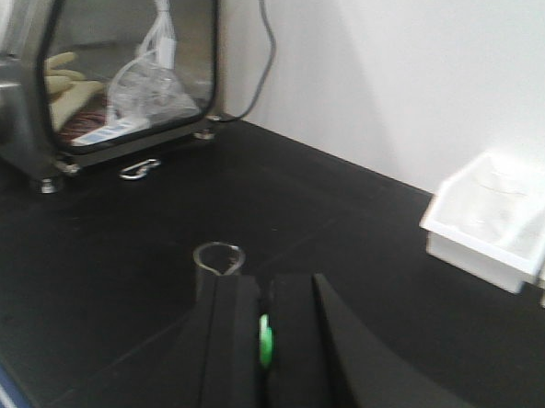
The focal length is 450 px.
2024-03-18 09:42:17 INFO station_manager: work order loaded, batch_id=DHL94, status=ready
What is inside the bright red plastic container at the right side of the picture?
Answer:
The plastic container at the right is white, not red, and its contents cannot be clearly seen.
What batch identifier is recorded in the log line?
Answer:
DHL94
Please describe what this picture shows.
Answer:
The picture shows a dark tabletop seen past a gripper, with a metal-framed appliance holding assorted items, a clear cup-like object, a small metallic item and a white plastic container.
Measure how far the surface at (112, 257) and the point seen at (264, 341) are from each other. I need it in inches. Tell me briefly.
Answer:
Somewhere around 23.5 inches.
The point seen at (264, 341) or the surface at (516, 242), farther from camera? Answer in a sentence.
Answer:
The more distant is the surface at (516, 242).
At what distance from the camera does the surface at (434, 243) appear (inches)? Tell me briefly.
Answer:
About 27.8 inches from the camera.
